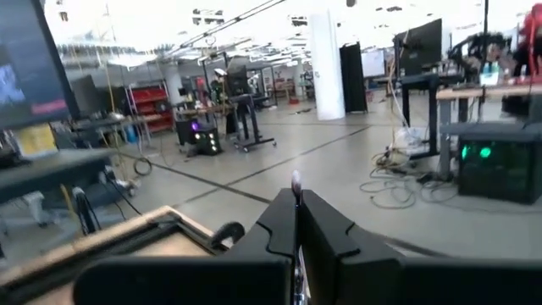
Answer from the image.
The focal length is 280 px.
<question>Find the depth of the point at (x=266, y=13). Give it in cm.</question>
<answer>approx. 607.1 cm</answer>
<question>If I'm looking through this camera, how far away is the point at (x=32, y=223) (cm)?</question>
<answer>approx. 284.6 cm</answer>
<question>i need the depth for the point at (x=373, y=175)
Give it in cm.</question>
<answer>approx. 305.5 cm</answer>
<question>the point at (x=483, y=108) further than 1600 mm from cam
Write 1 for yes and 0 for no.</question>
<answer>1</answer>
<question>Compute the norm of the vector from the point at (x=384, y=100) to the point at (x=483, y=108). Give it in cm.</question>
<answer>approx. 431.1 cm</answer>
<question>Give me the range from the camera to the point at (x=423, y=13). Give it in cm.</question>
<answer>approx. 542.1 cm</answer>
